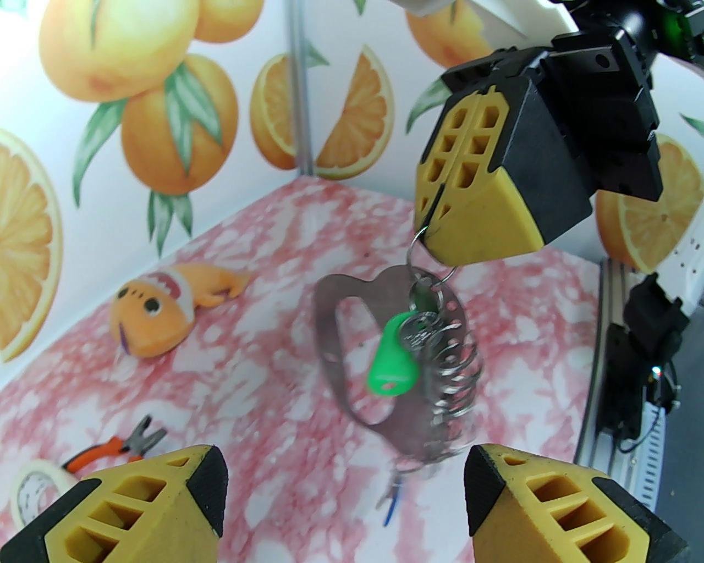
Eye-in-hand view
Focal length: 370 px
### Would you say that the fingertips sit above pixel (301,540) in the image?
Yes.

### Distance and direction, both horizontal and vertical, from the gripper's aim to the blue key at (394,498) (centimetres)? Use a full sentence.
To line the gripper up with the blue key at (394,498), it should move 5.7 centimeters right and 23.3 centimeters down.

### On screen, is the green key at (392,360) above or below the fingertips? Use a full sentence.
The green key at (392,360) appears above the fingertips in the image.

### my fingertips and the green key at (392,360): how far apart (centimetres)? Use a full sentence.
The distance from the fingertips to the green key at (392,360) is 5.8 centimeters.

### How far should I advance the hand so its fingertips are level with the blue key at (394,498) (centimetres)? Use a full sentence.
The along-axis distance from the fingertips to the blue key at (394,498) works out to 11.3 centimeters.

